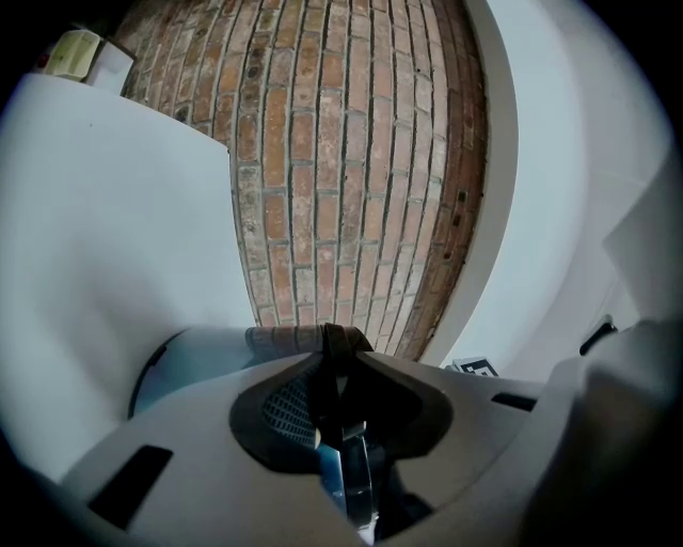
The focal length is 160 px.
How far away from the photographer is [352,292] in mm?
467

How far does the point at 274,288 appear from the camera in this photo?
0.416m

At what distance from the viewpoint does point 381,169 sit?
0.336m

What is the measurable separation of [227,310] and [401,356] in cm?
72.6

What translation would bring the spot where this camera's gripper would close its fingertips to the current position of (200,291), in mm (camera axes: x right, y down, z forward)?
(-222, -24, 97)

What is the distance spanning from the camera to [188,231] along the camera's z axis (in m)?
0.178

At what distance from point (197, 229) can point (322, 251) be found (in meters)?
0.267

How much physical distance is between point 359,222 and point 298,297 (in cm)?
25.7

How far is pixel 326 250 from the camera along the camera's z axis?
0.397 m

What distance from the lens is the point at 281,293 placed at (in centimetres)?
42.4

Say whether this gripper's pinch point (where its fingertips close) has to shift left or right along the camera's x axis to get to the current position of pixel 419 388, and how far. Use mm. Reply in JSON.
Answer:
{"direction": "right", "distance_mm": 26}

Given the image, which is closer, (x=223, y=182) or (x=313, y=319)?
(x=223, y=182)

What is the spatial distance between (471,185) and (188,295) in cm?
72.6

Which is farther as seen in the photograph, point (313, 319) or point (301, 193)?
point (313, 319)

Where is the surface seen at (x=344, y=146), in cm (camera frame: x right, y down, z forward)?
(1.5, -27.5, 30.1)

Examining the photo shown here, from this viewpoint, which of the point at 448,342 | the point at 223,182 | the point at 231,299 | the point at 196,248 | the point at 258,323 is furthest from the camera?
the point at 448,342

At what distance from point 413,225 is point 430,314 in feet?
1.251

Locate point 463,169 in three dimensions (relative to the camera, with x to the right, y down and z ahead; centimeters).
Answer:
(37.5, -30.7, 35.9)

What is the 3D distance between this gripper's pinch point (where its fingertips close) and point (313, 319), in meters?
0.395

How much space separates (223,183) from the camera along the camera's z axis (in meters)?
0.258

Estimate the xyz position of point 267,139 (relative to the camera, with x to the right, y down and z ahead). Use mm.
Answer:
(-146, -278, 266)

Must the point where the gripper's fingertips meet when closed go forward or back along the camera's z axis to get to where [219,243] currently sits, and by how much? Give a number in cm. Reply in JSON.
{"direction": "forward", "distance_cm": 15.7}

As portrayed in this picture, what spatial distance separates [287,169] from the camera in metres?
0.302

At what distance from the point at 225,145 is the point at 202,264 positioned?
10.26 inches

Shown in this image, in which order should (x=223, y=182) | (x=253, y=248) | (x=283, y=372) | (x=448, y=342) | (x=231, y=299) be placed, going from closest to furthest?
(x=283, y=372) → (x=223, y=182) → (x=231, y=299) → (x=253, y=248) → (x=448, y=342)

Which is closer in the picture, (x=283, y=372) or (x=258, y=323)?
(x=283, y=372)

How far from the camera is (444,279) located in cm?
51.8
